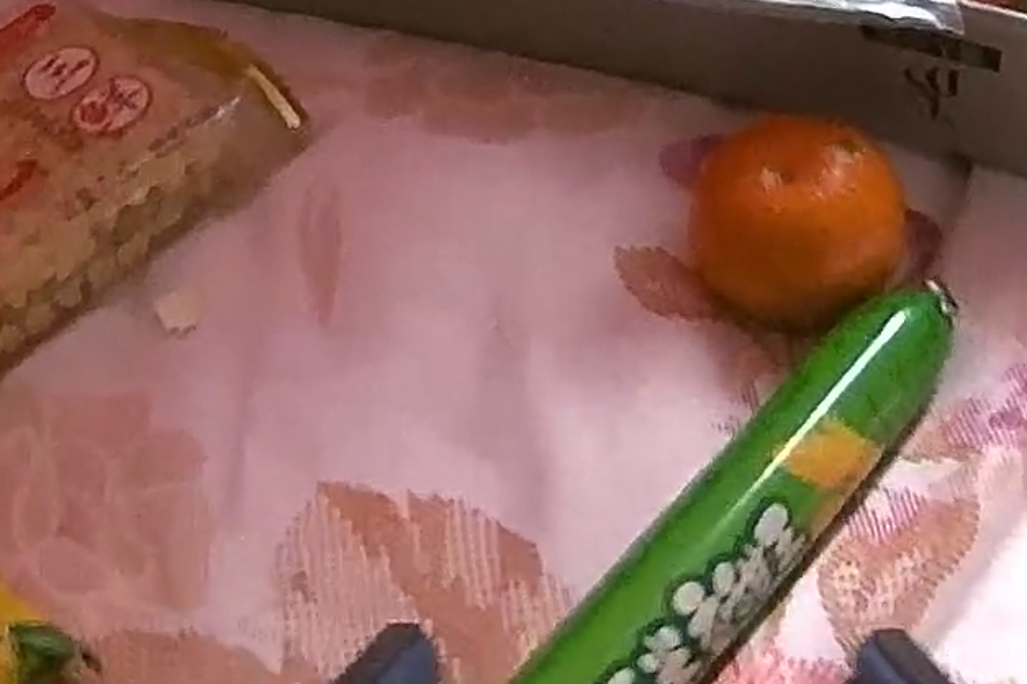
Operator: Stitching this image onto the left end of a panorama, would the small orange fruit at pixel (800, 207) sit nearer the stitch line than the far edge?
Robot: yes
Operator: If the photo were rotated 90 degrees clockwise, would the packet at pixel (27, 177) appear below or above the small orange fruit at pixel (800, 207)?
Robot: above
